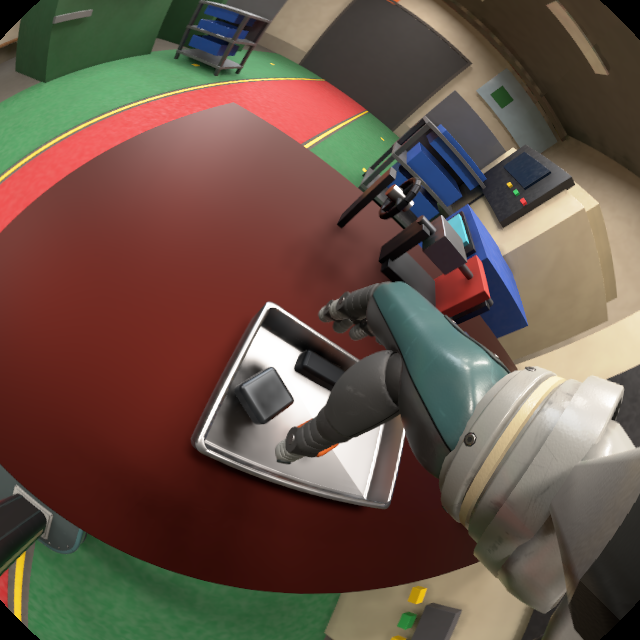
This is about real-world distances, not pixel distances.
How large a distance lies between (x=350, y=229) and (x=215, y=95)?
9.597 feet

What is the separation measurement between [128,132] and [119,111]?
0.438 metres

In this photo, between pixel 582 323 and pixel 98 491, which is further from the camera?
pixel 582 323

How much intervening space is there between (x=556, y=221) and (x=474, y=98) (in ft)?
21.196

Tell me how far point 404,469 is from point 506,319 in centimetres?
133.0

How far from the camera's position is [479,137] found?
75.88 inches

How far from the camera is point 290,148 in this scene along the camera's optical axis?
54.0 centimetres

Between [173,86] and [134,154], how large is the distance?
2861 millimetres

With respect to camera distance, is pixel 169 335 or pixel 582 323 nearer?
pixel 169 335

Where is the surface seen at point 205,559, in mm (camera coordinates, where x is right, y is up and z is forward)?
(-123, -258, 169)

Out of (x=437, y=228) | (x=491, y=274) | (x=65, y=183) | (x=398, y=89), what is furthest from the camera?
(x=398, y=89)

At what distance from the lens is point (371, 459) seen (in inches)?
13.15

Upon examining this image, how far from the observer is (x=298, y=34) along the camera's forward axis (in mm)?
3806

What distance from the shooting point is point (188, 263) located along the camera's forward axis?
0.970 feet

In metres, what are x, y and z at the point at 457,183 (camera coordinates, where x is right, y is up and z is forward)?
(1.651, 1.639, 2.466)

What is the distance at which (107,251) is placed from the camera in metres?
0.232

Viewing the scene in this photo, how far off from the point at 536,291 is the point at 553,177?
3.060 ft

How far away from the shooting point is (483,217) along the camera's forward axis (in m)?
1.827

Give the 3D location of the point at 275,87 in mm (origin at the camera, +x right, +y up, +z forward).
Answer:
(-694, 3627, 2789)

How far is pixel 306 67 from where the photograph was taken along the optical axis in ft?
15.013

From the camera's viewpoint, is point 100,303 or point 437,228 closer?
point 100,303

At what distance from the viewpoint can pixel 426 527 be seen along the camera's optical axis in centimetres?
34.4

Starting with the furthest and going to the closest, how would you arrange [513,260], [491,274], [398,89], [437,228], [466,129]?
[398,89], [466,129], [513,260], [491,274], [437,228]
